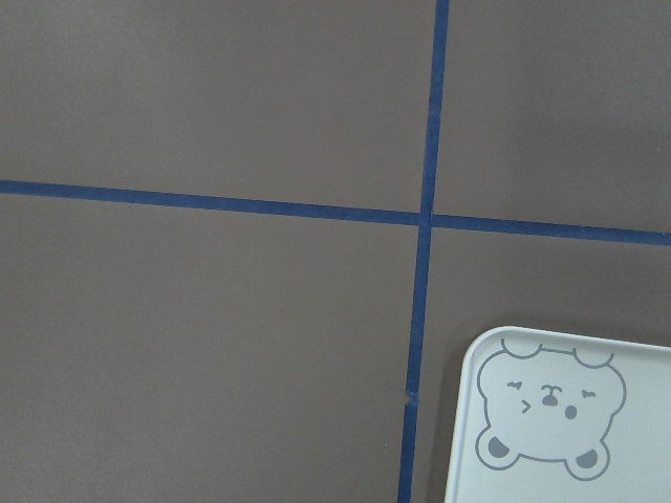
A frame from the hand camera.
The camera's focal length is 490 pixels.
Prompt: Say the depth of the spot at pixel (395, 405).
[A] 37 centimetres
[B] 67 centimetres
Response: A

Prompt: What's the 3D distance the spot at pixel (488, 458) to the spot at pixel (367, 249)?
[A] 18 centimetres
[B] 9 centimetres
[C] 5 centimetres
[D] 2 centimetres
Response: A

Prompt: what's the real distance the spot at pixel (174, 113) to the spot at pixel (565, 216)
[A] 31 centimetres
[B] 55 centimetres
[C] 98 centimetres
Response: A

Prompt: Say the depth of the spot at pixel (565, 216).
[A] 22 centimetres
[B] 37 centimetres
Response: B

